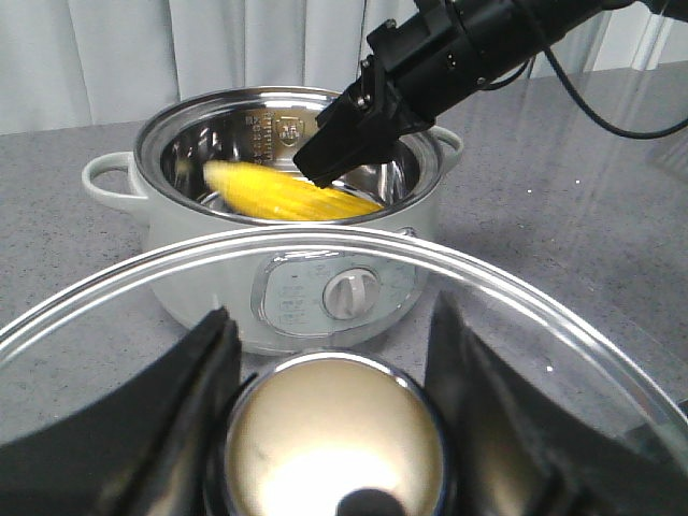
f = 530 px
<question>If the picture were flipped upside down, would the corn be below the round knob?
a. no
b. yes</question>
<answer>b</answer>
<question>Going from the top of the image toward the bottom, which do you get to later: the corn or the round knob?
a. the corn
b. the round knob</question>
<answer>b</answer>
